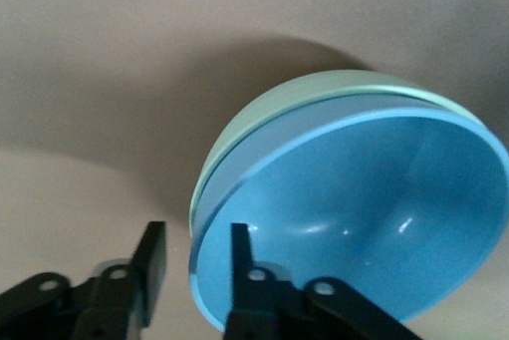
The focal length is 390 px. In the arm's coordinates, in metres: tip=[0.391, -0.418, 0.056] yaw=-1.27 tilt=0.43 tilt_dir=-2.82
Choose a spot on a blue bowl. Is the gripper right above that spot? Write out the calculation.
Blue bowl: pixel (368, 209)
Going straight down, the gripper lands at: (197, 259)
Offset right in the image ≈ 0.091 m
Offset up in the image ≈ -0.016 m (measured in the arm's xy plane; from this camera angle, the point appears above the landing spot)
Image right, in the arm's axes = (cos(yaw), sin(yaw)) = (cos(-1.27), sin(-1.27)) = (0.296, -0.955)
Image up, in the arm's axes = (-sin(yaw), cos(yaw)) = (0.955, 0.296)
Move = offset right · image right + offset up · image up = 0.091 · (0.296, -0.955) + (-0.016) · (0.955, 0.296) = (0.012, -0.092) m
New position = tip + move = (0.391, -0.418) + (0.012, -0.092) = (0.403, -0.510) m
Distance to move = √(0.012² + (-0.092)²) = 0.093 m
Lined up (within 0.02 m)? 0.093 ≥ 0.02, so no
